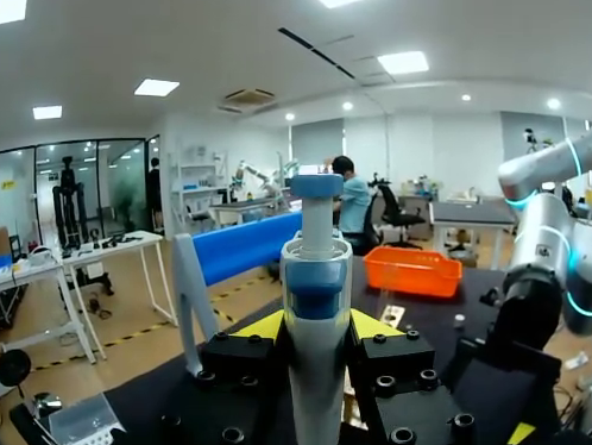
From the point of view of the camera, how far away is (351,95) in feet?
13.004

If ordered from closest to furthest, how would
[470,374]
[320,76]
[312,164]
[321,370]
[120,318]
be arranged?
[321,370]
[470,374]
[120,318]
[320,76]
[312,164]

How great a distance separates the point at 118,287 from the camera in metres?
2.415

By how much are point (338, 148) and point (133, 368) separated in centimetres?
563.5

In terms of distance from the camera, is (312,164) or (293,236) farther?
(312,164)

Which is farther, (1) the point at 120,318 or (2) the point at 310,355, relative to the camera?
(1) the point at 120,318

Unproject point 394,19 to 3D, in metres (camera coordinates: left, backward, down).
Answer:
(-0.892, -1.695, -1.943)

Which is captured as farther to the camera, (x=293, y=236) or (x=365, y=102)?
(x=365, y=102)

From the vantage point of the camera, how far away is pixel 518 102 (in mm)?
2868

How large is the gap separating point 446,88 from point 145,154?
20.996 feet

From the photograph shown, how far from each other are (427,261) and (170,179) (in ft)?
15.983

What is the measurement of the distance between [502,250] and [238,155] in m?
5.543

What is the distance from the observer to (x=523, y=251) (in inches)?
8.75

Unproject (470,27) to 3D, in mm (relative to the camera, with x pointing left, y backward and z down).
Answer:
(-1680, -1477, -1945)

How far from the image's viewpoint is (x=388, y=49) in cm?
234.0

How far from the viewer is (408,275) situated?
2.113 feet

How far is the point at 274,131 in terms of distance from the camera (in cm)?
625.2

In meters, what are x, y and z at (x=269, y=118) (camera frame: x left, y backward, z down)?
(0.638, -5.418, -2.368)

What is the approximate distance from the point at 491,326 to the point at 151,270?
3.640 m

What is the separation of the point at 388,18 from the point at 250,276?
3.123 meters

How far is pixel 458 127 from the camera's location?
165.22 inches

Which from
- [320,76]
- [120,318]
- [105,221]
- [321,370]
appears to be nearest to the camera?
[321,370]

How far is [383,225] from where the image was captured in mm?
3898
